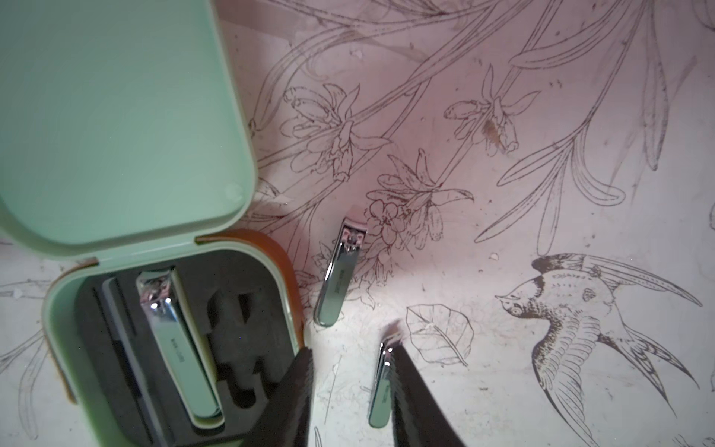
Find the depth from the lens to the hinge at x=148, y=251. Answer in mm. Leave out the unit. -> 111
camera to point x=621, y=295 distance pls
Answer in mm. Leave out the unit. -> 144
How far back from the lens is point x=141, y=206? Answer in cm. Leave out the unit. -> 12.1
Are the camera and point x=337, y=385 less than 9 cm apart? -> No.
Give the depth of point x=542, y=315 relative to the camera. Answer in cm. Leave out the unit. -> 14.3
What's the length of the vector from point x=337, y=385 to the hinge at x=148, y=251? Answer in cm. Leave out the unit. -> 11.7
